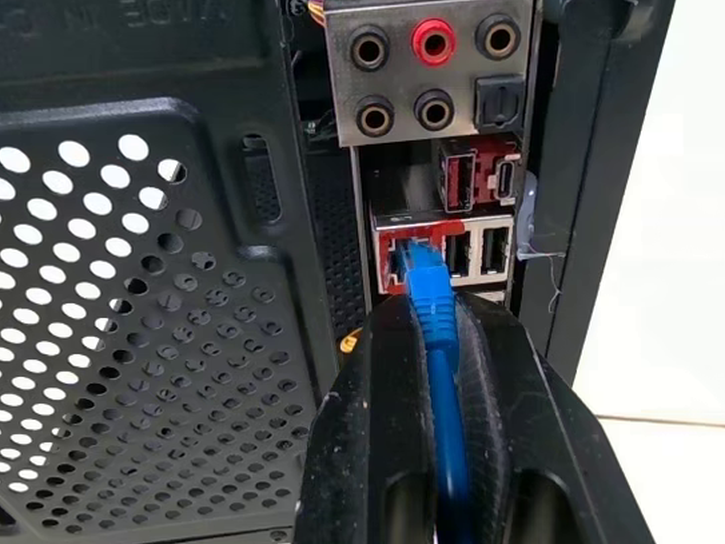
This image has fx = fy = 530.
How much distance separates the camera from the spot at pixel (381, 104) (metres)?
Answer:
I'd estimate 0.105 metres.
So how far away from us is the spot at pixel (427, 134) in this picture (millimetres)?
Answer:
110 millimetres from the camera.
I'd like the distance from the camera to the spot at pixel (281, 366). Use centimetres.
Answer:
Its depth is about 14.1 centimetres.
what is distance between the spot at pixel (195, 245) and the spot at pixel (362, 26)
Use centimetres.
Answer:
It comes to 5.6 centimetres.
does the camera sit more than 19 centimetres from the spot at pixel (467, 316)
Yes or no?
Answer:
no
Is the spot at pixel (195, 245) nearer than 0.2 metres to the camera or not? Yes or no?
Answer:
yes
